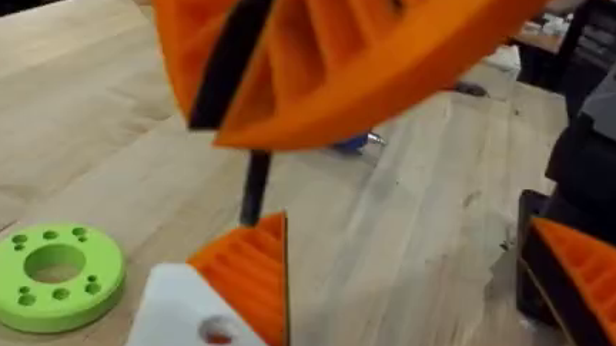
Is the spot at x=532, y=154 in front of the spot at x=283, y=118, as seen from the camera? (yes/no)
No

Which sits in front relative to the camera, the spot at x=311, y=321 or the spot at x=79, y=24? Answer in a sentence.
Between the spot at x=79, y=24 and the spot at x=311, y=321, the nearer to the camera turns out to be the spot at x=311, y=321.

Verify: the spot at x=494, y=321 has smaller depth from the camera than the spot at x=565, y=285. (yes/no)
No

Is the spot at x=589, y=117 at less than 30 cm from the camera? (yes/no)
No

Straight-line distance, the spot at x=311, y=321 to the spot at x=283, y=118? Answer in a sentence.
A straight line from the spot at x=311, y=321 to the spot at x=283, y=118 would be 29.3 cm long.

